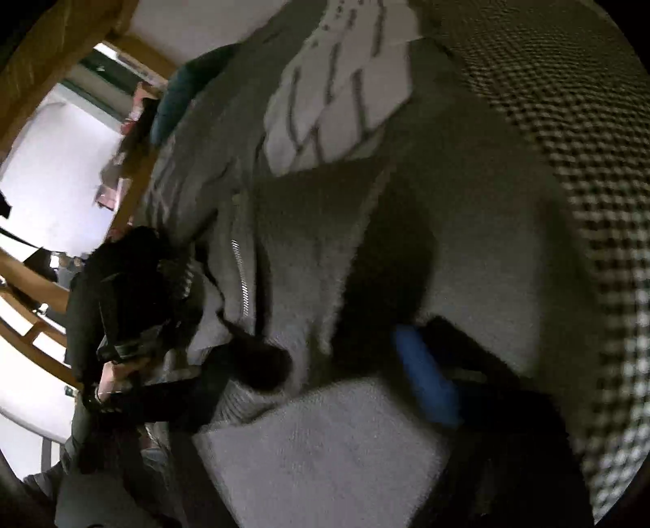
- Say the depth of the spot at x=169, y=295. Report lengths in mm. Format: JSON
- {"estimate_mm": 418}
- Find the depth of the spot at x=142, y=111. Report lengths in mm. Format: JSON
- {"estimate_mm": 824}
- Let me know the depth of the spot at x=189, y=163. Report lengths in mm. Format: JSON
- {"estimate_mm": 405}
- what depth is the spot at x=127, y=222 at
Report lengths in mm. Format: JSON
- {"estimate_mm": 738}
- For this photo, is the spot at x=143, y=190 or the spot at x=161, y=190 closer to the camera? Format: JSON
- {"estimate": "spot at x=161, y=190"}
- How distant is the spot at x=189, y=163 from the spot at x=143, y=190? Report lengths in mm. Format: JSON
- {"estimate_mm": 614}
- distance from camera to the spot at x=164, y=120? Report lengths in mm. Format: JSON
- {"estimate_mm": 617}
